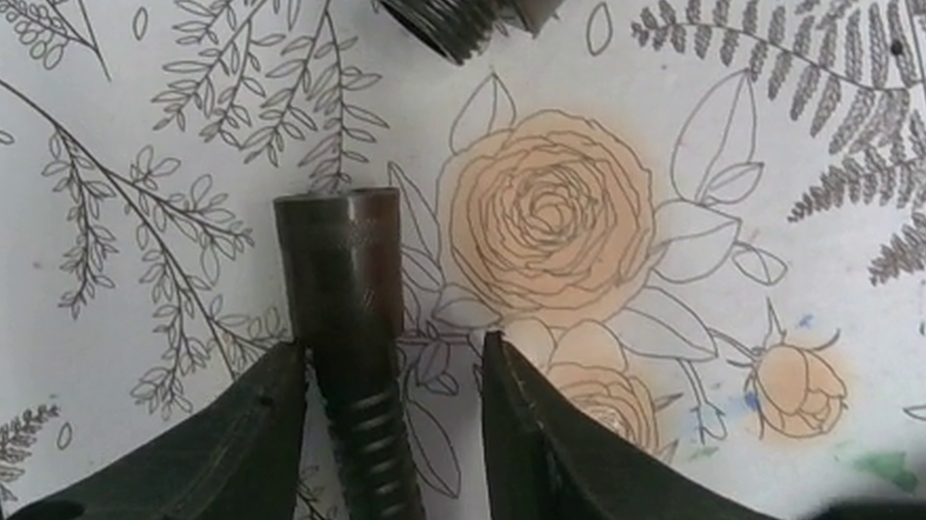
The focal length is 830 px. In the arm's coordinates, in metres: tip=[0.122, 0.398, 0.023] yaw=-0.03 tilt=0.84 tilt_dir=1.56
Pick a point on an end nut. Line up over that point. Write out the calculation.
End nut: at (337, 255)
Spot straight below the gripper: (392, 359)
Offset right in the image ≈ -0.009 m
Offset up in the image ≈ 0.019 m
Image right, in the arm's axes = (cos(yaw), sin(yaw)) = (cos(-0.03), sin(-0.03)) = (1.000, -0.030)
Image up, in the arm's axes = (-sin(yaw), cos(yaw)) = (0.030, 1.000)
Move = offset right * image right + offset up * image up = -0.009 * (1.000, -0.030) + 0.019 * (0.030, 1.000) = (-0.008, 0.019) m
New position = tip + move = (0.122, 0.398) + (-0.008, 0.019) = (0.114, 0.417) m
Distance to move = sqrt((-0.008)^2 + 0.019^2) = 0.021 m
Lined up already (within 0.02 m)? 0.021 >= 0.02, so no
